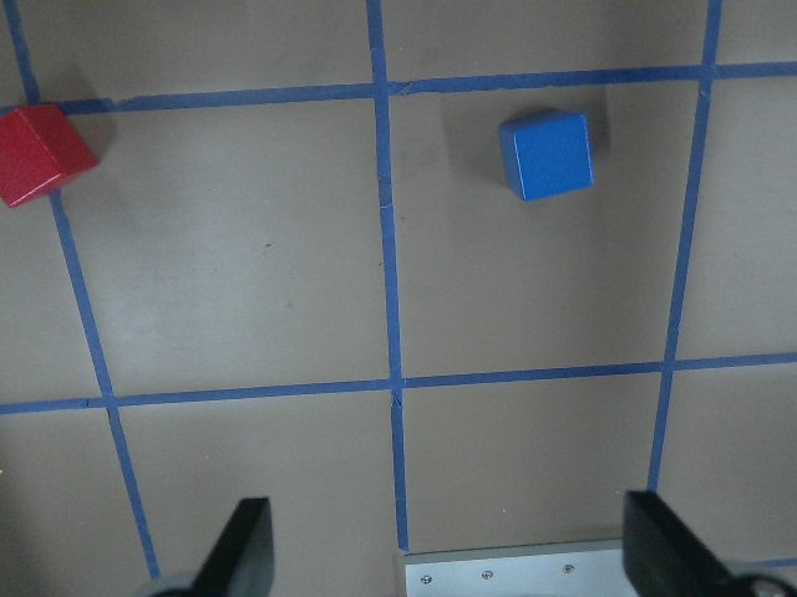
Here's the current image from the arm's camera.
Getting the fingertips onto the blue block @ [543, 146] requires moving 82 millimeters to the right, 133 millimeters up and 240 millimeters forward.
The lateral shift required before the jaws line up with the red block @ [42, 152] is 245 millimeters to the left.
Moving straight along its axis, the tool tip reaches the level of the red block @ [42, 152] after 228 millimeters.
